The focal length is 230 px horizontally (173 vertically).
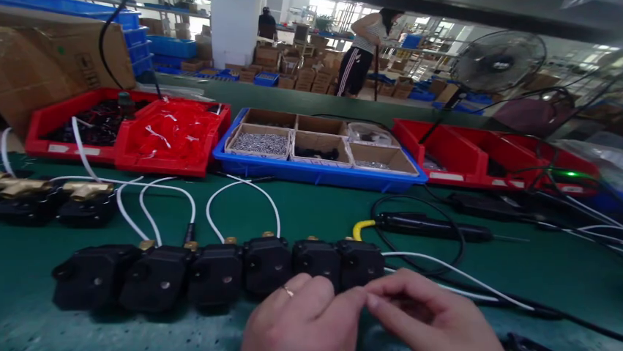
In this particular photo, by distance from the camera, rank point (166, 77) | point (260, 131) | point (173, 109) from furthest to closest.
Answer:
point (166, 77), point (260, 131), point (173, 109)

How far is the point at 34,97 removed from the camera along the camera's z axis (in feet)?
1.12

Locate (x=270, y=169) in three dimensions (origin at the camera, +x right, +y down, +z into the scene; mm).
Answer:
(-84, -16, 456)

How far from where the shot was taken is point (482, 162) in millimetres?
581

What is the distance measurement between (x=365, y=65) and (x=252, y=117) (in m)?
2.36

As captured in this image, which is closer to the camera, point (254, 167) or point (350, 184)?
point (254, 167)

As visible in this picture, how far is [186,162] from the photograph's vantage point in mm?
404

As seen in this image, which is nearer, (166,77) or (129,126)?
(129,126)

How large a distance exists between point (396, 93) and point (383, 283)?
159.34 inches

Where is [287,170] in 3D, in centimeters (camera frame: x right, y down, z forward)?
(-4.8, -1.3, 45.7)

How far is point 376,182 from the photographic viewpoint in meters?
0.50

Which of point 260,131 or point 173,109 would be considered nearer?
point 173,109

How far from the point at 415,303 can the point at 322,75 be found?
3.03 metres

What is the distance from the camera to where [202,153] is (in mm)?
400

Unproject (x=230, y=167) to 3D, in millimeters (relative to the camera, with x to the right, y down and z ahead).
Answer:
(-166, -21, 458)

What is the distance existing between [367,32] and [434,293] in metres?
2.44

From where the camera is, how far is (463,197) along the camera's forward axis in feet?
1.82

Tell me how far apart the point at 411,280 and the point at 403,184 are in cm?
31.6

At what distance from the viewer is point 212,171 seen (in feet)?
1.55

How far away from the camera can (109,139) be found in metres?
0.40

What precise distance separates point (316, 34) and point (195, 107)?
5809 millimetres

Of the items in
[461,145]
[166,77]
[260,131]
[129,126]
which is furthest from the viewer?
[166,77]

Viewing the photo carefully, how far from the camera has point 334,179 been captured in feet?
1.59
